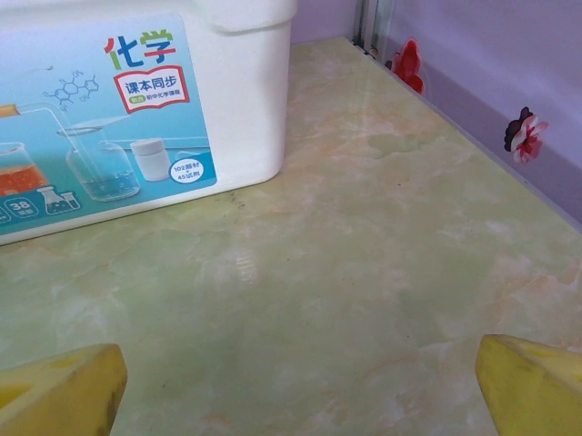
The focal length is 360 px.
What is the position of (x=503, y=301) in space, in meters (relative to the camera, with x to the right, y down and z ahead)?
(0.108, 0.042, 0.180)

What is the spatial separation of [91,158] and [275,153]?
10.2 cm

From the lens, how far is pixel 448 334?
0.552ft

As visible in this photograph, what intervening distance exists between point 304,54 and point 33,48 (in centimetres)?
29.7

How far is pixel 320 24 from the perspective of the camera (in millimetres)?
436

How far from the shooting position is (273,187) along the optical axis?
240 mm

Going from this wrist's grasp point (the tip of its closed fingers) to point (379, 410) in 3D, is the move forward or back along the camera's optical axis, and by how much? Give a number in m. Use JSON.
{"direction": "forward", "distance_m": 0.054}

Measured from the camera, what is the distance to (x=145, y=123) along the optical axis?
0.173 metres

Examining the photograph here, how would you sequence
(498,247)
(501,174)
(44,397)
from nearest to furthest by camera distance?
(44,397) < (498,247) < (501,174)

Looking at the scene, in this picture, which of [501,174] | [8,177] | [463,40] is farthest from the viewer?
[463,40]

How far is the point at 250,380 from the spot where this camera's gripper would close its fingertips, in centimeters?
7.5

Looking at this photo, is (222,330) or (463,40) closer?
(222,330)

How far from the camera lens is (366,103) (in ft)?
1.026

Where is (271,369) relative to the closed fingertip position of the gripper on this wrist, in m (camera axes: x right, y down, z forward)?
(-0.012, 0.031, 0.066)

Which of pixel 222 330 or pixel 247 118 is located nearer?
pixel 222 330

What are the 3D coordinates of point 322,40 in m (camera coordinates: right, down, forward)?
(0.034, -0.208, 0.411)

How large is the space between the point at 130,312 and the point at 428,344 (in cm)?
14.7

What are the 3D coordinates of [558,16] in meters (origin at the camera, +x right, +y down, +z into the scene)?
(0.193, -0.147, 0.255)

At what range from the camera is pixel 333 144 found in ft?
0.890

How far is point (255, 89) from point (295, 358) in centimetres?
13.3

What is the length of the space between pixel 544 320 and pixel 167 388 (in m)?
0.181

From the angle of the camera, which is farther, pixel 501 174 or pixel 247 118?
pixel 501 174

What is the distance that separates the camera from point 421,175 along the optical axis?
24.6cm

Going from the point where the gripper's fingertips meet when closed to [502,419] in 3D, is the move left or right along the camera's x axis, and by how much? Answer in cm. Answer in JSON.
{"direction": "right", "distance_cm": 4.8}

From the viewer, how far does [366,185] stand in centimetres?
24.0

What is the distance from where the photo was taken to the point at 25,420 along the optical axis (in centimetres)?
6.2

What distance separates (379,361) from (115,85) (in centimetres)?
17.1
